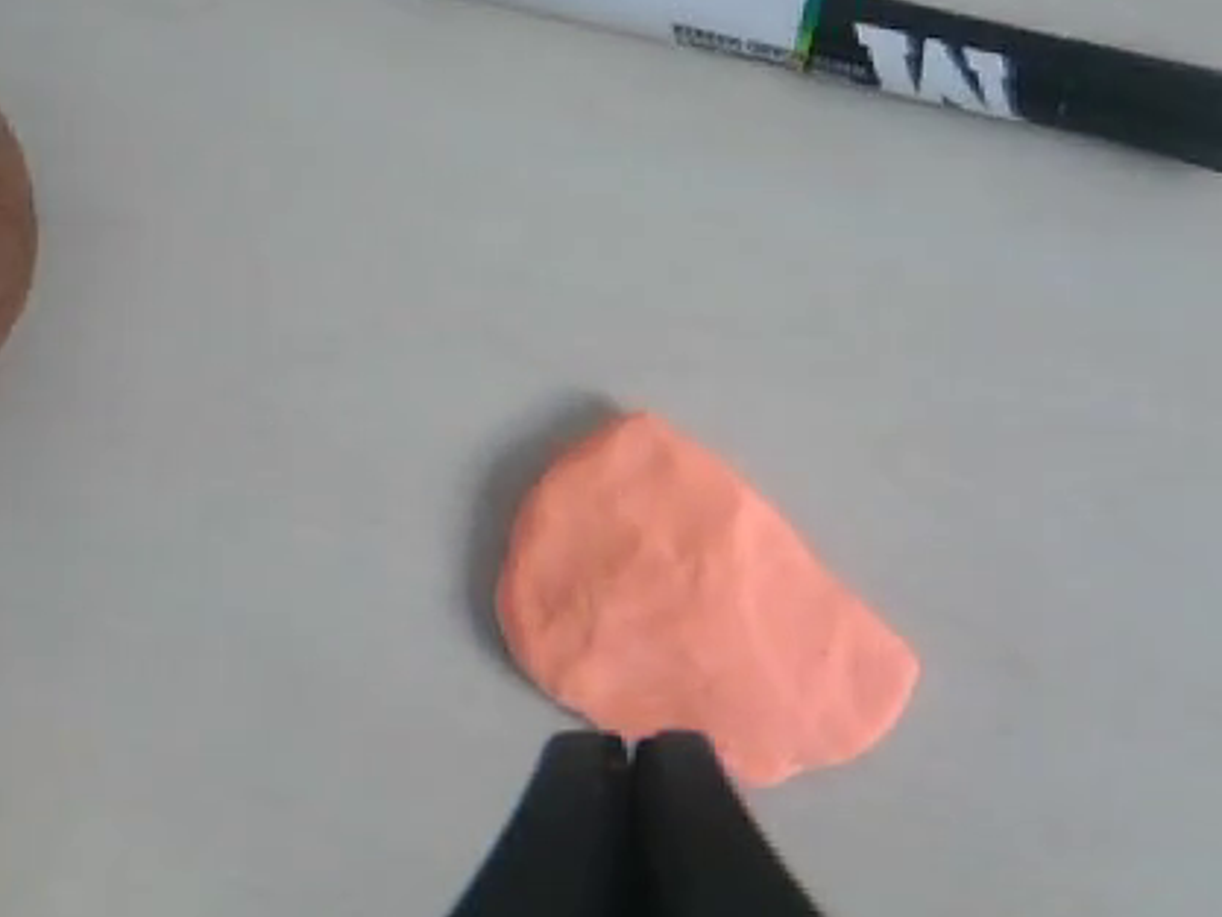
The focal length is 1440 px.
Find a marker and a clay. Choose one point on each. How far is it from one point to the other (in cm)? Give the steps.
Marker: pixel (1197, 115), depth ≈ 23.5 cm
Clay: pixel (663, 604), depth ≈ 23.9 cm
Gap across the image ≈ 11.7 cm
Depth gap = 23.9 - 23.5 = 0.4 cm
Straight-line distance = √(gap across the image² + depth gap²) = √(11.7² + 0.4²) = 11.7 cm
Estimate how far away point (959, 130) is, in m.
0.251
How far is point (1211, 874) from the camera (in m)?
0.241
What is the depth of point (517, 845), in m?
0.095
